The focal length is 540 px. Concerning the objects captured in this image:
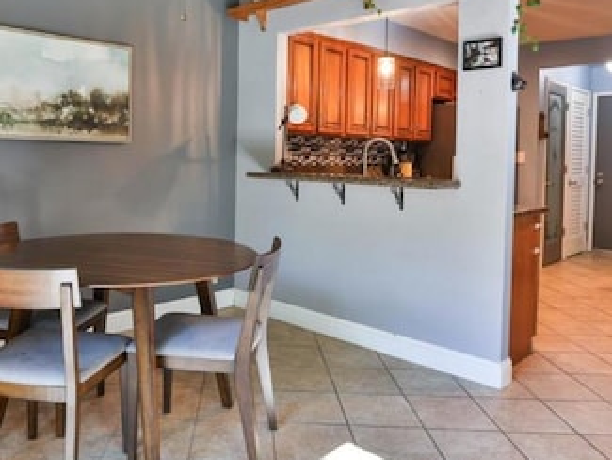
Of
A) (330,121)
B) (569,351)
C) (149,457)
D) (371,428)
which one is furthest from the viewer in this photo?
(330,121)

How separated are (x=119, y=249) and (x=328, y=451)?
1.18 meters

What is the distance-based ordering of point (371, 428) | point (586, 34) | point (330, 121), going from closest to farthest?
point (371, 428), point (330, 121), point (586, 34)

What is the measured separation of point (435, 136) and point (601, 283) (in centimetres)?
209

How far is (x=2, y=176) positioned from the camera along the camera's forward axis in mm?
2759

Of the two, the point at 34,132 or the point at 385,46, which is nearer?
the point at 34,132

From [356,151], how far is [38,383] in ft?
12.7

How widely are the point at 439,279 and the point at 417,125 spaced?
263cm

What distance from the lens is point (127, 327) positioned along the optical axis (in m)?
3.48

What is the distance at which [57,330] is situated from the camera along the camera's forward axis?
2106 mm

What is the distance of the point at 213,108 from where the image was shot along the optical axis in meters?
3.84

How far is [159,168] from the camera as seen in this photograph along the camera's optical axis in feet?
11.6

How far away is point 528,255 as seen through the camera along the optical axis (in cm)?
335

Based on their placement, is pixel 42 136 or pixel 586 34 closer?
pixel 42 136

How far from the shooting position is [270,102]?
384 cm

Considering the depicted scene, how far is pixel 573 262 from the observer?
6.87 m

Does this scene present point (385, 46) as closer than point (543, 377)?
No

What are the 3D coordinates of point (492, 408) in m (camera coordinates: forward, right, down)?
(2.84, 0.85, 0.82)

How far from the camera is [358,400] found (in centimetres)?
280

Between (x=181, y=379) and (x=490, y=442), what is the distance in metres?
1.46

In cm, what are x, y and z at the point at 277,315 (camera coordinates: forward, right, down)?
(401, -23, 60)

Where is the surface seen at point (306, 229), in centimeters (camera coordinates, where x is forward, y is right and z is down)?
(379, -2, -2)

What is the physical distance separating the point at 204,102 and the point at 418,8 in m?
1.58
